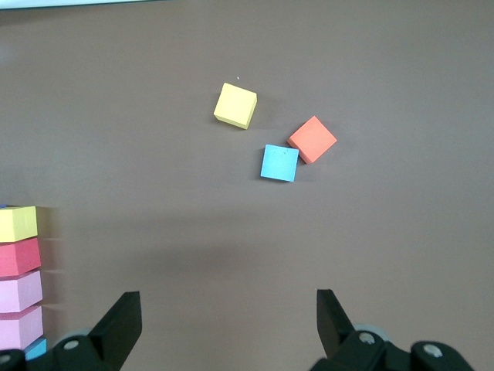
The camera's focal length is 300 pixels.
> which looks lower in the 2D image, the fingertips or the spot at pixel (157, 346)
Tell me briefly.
The spot at pixel (157, 346) is lower in the 2D image.
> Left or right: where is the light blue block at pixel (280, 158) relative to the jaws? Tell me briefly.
Right.
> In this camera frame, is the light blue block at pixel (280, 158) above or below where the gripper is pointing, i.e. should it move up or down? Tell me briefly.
The gripper should go up.
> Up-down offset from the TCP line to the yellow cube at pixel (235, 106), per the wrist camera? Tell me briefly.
The yellow cube at pixel (235, 106) is 16.0 cm up.
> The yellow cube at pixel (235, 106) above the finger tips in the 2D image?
Yes.
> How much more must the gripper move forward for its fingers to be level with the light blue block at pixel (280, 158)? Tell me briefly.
38.6 cm or so.
